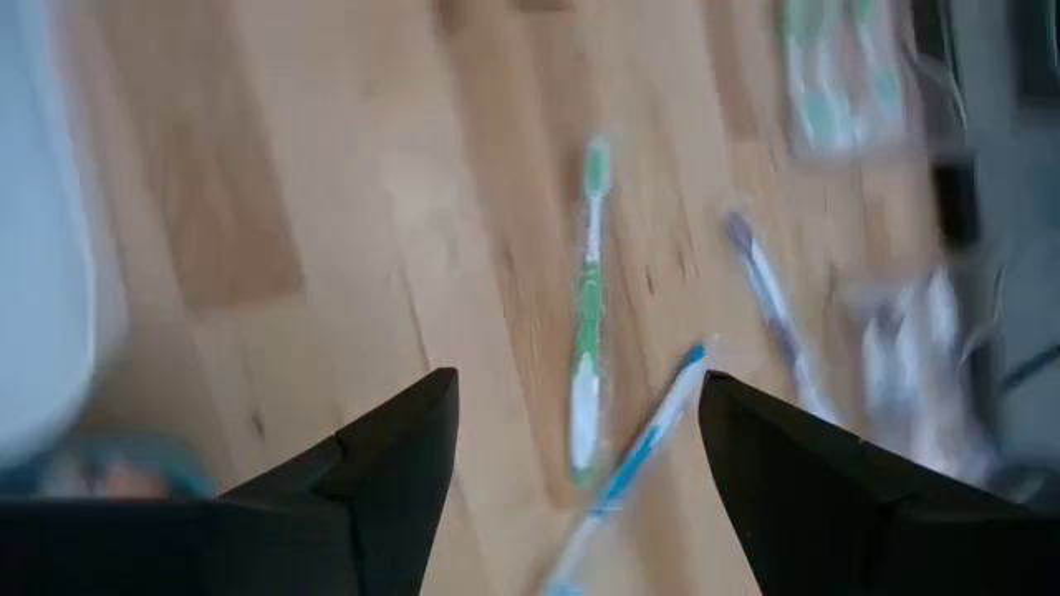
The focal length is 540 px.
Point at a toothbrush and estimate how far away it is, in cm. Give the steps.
Pixel: (598, 154)
Endpoints: (580, 484), (599, 138)
Apparent span = sqrt((599 - 580)^2 + (484 - 138)^2) = 347 px
True span ≈ 18.9 cm
Depth = focal length * true span / apparent span = 540 * 18.9 / 347 = 29.4 cm
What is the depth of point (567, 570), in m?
0.286
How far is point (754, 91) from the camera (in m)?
0.349
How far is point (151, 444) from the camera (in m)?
0.207
